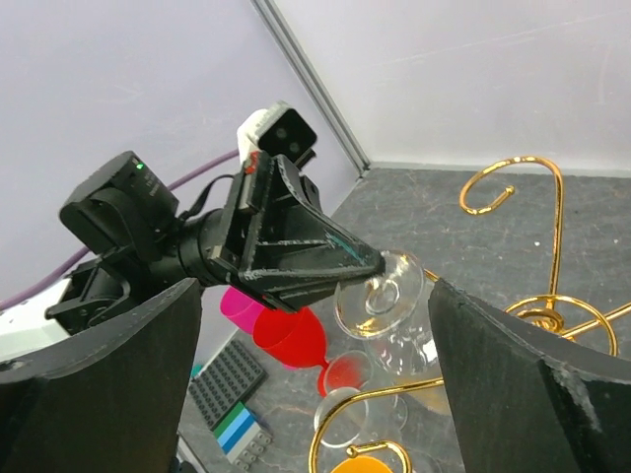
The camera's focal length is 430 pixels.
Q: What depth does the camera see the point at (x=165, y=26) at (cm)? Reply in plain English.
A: In camera coordinates, the point at (x=165, y=26) has a depth of 76.9 cm.
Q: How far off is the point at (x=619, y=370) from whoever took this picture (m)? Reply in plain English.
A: From the viewpoint of this photo, the point at (x=619, y=370) is 0.070 m away.
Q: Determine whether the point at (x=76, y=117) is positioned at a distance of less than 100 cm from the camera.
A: yep
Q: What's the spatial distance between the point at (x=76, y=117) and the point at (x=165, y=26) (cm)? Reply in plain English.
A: The estimated distance from the point at (x=165, y=26) to the point at (x=76, y=117) is 23.0 cm.
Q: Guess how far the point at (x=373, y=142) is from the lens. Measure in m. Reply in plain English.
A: Measured from the camera, the point at (x=373, y=142) is 1.017 m away.
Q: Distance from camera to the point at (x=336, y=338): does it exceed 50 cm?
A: yep
